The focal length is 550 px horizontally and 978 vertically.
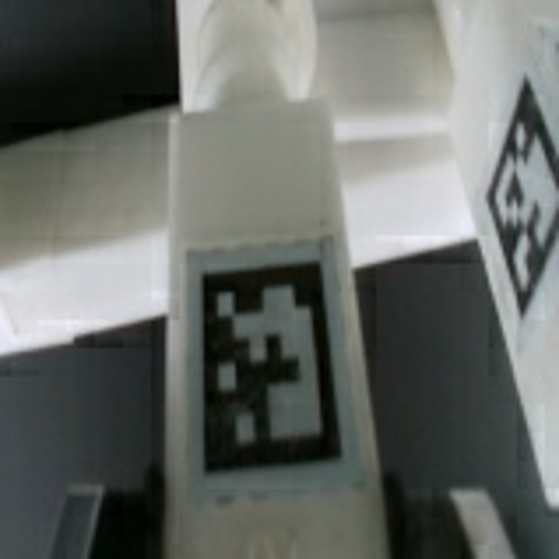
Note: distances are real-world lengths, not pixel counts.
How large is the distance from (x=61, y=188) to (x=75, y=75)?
2.0 cm

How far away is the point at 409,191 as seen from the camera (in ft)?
0.527

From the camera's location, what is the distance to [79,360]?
8.70 inches

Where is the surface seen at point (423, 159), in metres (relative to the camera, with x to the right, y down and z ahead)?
(0.040, -0.019, 0.158)

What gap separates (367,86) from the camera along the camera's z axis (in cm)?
15.3

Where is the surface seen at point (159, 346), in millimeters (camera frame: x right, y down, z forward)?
(-48, 15, 223)

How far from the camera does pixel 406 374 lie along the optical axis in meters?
0.254

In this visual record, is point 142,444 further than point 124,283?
Yes

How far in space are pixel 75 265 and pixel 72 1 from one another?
4.2cm

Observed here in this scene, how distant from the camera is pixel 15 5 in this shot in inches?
5.92

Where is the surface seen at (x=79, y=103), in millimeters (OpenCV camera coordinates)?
(-62, -31, 168)

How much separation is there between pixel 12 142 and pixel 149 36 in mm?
50

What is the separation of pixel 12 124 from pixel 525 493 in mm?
275

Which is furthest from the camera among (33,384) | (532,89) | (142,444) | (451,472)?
(451,472)

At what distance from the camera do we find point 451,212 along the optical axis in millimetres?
162

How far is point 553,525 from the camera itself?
0.334 m

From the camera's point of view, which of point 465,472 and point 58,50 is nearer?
point 58,50

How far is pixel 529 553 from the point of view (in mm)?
348

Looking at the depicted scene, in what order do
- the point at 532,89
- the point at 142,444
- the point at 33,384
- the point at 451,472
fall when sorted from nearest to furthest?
1. the point at 532,89
2. the point at 33,384
3. the point at 142,444
4. the point at 451,472

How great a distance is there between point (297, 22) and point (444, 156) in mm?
53

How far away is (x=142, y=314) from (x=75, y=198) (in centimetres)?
2.7

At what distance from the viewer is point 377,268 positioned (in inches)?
8.71

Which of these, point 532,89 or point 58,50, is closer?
point 532,89
